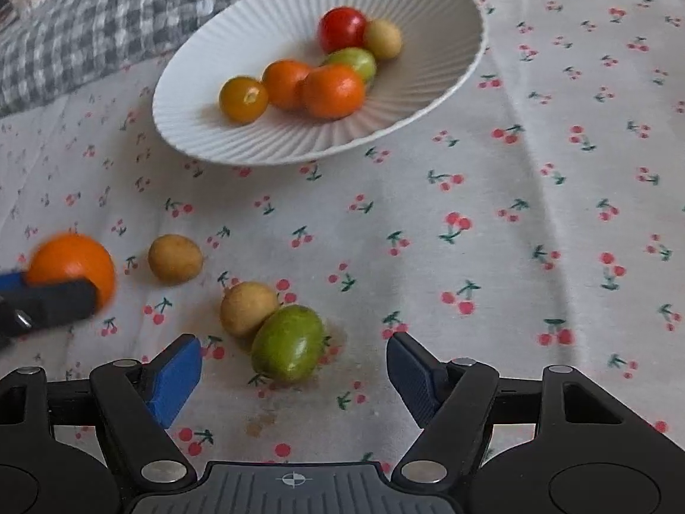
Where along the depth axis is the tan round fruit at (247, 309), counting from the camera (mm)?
190 mm or so.
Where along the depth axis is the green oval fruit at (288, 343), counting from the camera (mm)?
173 mm or so.
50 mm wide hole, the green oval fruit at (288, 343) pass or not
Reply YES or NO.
YES.
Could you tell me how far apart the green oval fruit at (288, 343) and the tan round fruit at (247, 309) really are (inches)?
Looks like 1.1 in.
